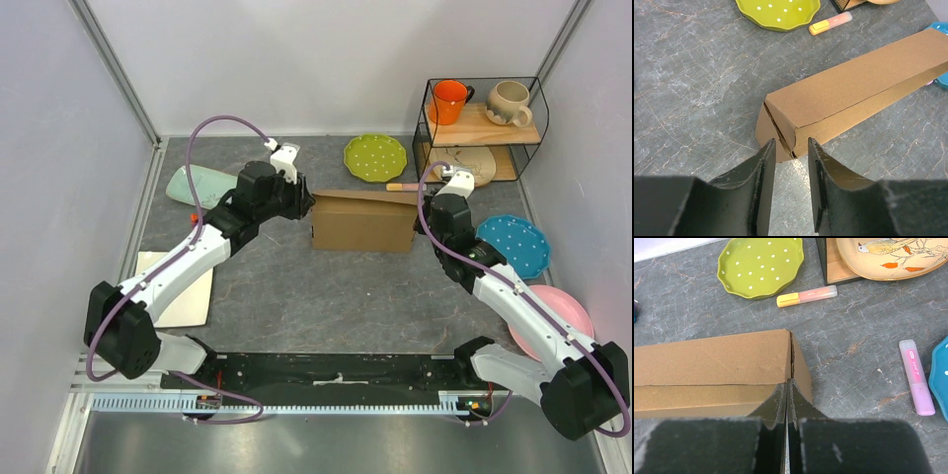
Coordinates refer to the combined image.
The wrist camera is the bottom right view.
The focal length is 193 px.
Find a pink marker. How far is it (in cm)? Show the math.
Location: (917, 377)
Endpoints: (905, 340), (927, 415)
Size in the image = sqrt((927 - 905)**2 + (415 - 340)**2) = 78 px
Real size ~ 11.8 cm
Depth = focal length * real size / size in the image = 193 * 11.8 / 78 = 29.2 cm
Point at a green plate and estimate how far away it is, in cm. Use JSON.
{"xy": [760, 265], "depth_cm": 41.9}
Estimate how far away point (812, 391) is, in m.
0.329
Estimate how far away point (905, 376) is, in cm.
30.6
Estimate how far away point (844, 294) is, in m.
0.370
